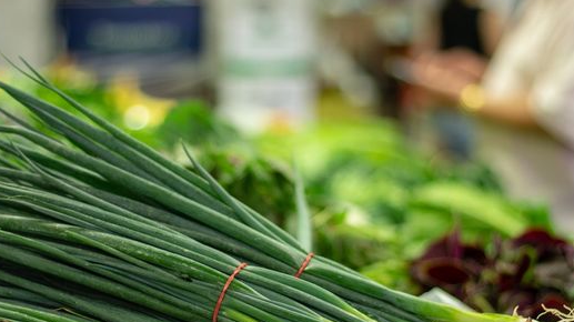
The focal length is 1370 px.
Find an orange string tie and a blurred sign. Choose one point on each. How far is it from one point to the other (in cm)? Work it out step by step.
Orange string tie: pixel (219, 309), depth ≈ 87.8 cm
Blurred sign: pixel (132, 29), depth ≈ 331.3 cm
Gap in the image plane ≈ 61.7 cm
Depth gap = 331.3 - 87.8 = 243.5 cm
Straight-line distance = √(gap in the image plane² + depth gap²) = √(61.7² + 243.5²) = 251.2 cm
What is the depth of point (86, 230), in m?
0.90
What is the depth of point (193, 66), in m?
3.44
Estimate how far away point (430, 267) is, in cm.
124.6
